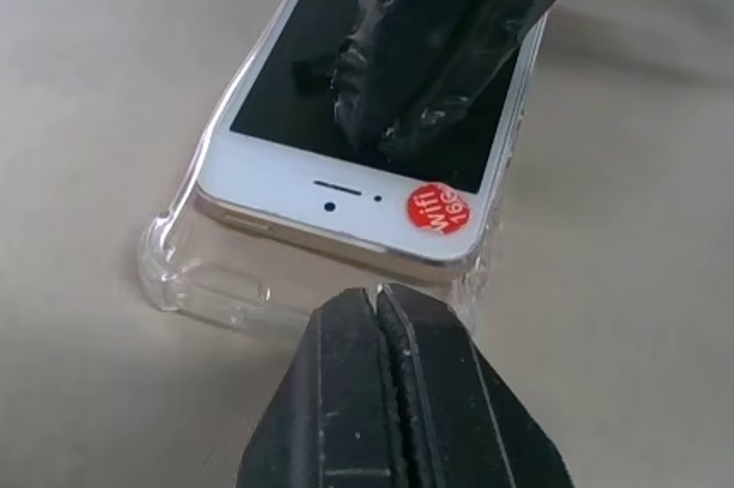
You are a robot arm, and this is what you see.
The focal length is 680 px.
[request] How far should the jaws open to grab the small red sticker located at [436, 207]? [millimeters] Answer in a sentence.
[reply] The true width of the small red sticker located at [436, 207] is 10 millimeters.
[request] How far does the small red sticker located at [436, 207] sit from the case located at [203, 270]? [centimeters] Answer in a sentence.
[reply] The distance of the case located at [203, 270] from the small red sticker located at [436, 207] is about 4.0 centimeters.
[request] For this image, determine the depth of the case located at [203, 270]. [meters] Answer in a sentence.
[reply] Seen from the camera, the case located at [203, 270] lies at a depth of 0.113 meters.
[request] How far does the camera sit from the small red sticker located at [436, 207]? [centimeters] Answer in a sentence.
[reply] The depth of the small red sticker located at [436, 207] is 11.4 centimeters.
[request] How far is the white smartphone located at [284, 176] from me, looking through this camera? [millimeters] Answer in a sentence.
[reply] The white smartphone located at [284, 176] has a depth from the camera of 118 millimeters.
